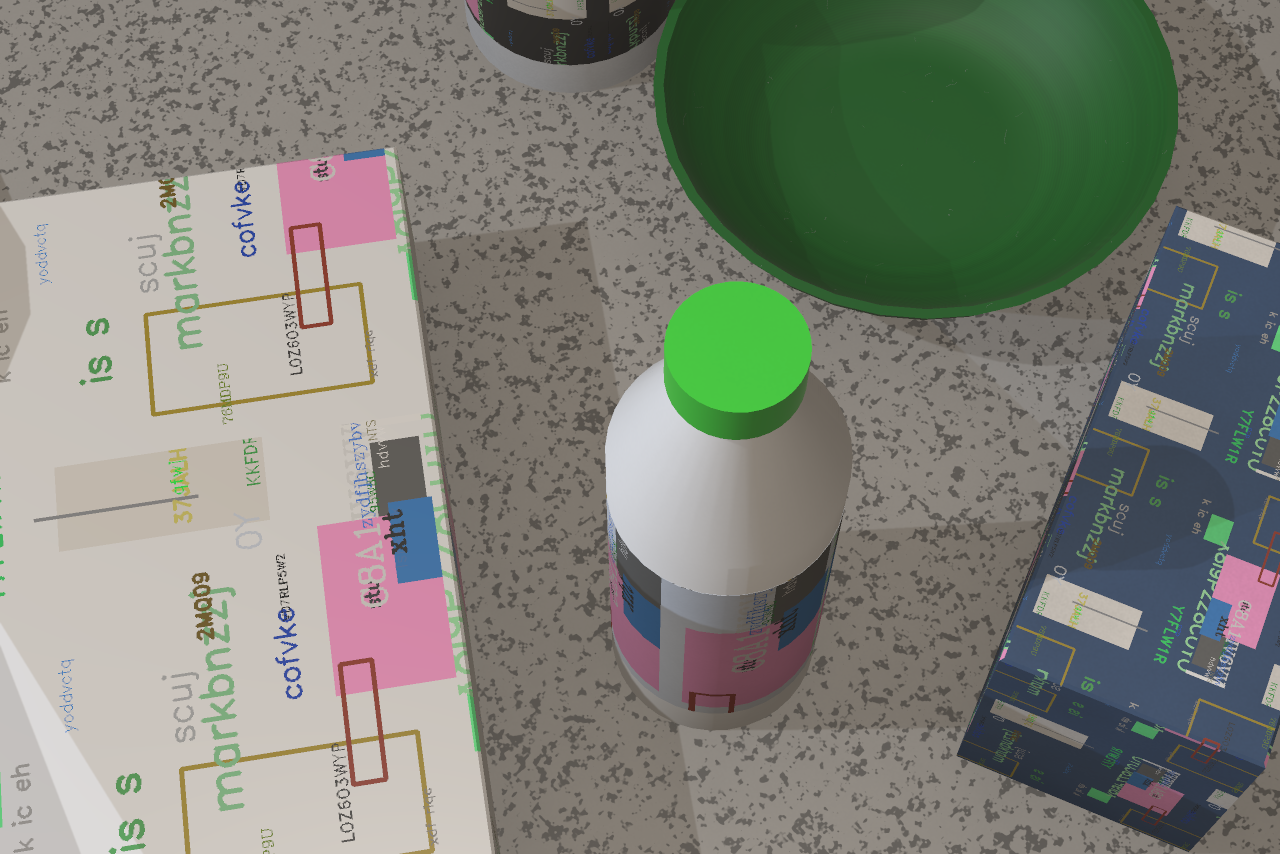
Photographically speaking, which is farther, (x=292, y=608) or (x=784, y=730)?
(x=784, y=730)

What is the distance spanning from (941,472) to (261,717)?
0.21 meters

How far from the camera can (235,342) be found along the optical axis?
57.4 cm

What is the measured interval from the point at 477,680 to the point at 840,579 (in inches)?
4.09

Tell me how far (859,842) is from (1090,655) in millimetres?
96

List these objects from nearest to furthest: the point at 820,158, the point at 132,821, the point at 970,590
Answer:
the point at 132,821
the point at 970,590
the point at 820,158

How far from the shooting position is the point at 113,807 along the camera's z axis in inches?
20.50

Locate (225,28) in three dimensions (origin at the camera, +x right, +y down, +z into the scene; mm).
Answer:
(-130, -125, 681)

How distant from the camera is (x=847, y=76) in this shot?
0.67 metres

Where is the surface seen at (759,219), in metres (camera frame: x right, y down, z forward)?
(0.035, -0.061, 0.638)

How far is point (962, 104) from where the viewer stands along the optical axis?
66.4 cm

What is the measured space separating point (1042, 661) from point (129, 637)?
0.22m

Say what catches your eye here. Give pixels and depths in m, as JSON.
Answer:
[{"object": "box", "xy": [1158, 561], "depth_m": 0.520}, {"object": "bottle", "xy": [724, 510], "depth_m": 0.465}]

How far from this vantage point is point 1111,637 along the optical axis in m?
0.51

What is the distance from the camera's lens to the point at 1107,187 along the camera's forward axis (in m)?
0.64

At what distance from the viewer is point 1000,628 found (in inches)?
23.48

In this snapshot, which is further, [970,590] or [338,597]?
[970,590]

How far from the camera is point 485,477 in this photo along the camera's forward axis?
61.6 cm
